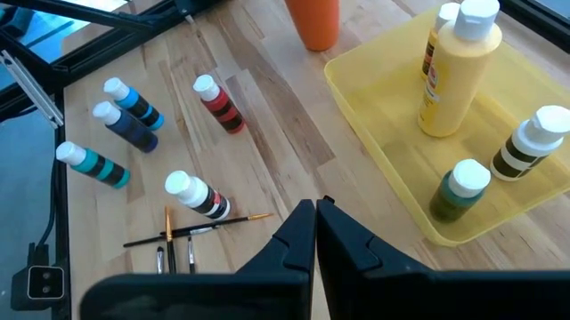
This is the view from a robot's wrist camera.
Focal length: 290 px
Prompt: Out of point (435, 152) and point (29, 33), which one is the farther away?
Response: point (29, 33)

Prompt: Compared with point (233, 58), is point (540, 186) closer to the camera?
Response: yes

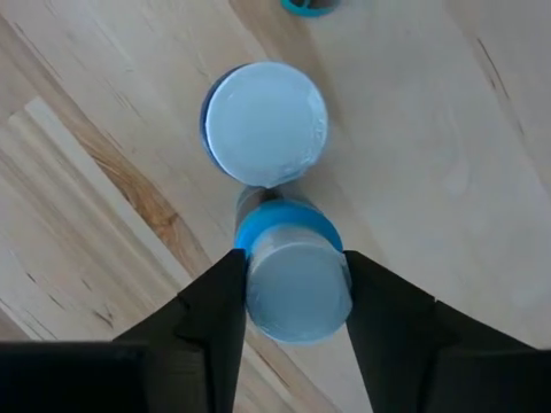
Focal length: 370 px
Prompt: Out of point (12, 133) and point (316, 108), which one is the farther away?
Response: point (12, 133)

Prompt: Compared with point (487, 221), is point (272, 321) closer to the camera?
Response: yes

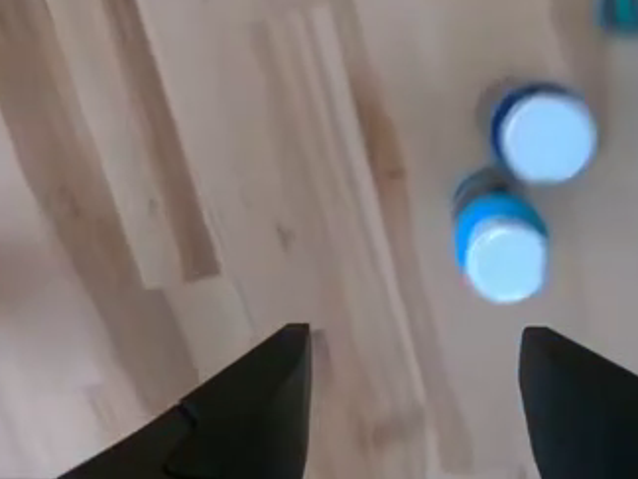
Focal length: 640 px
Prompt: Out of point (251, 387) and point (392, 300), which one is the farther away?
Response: point (392, 300)

